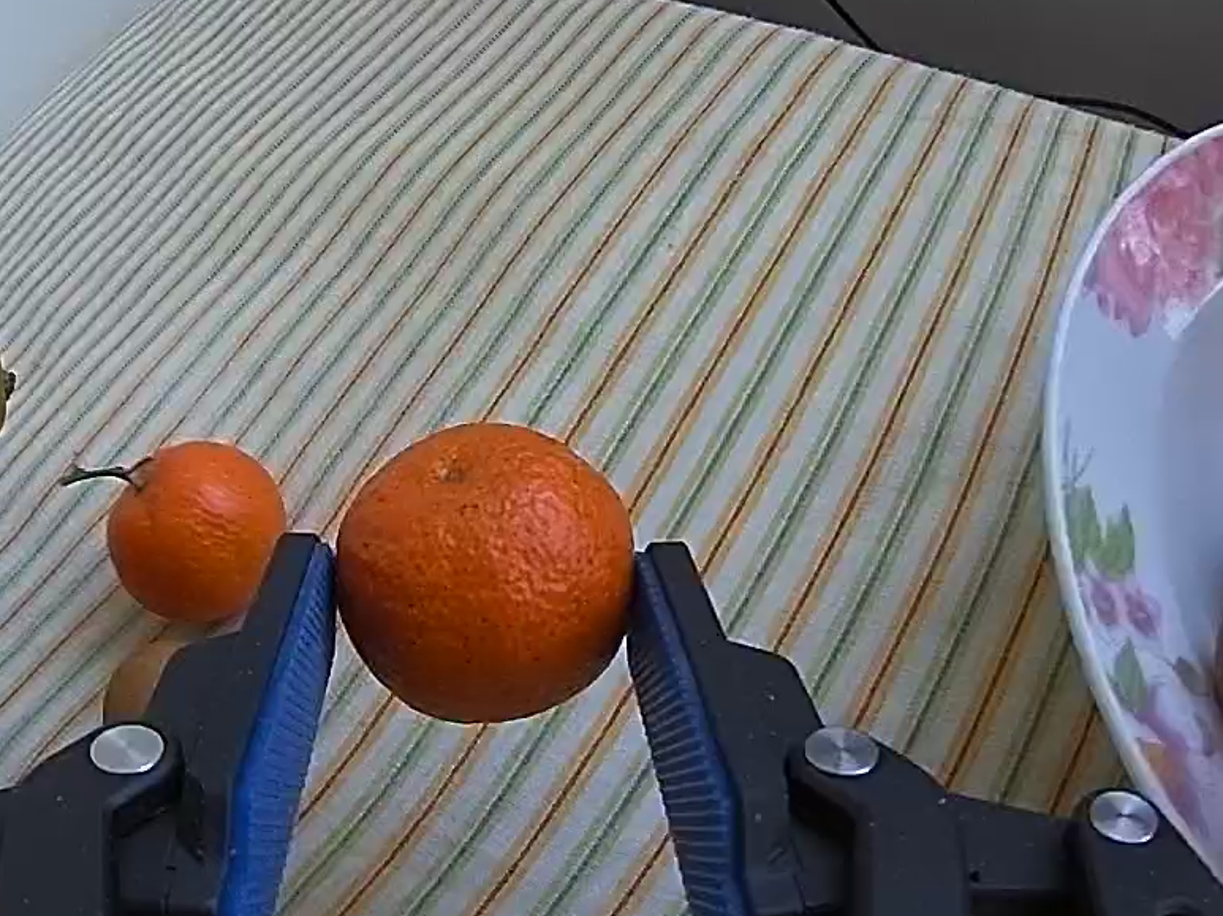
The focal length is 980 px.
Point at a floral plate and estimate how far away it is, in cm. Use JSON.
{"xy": [1146, 334], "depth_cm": 14.2}
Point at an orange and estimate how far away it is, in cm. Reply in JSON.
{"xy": [484, 571], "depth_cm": 10.5}
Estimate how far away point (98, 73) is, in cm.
36.1
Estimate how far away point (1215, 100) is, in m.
0.342
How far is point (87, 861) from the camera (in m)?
0.062
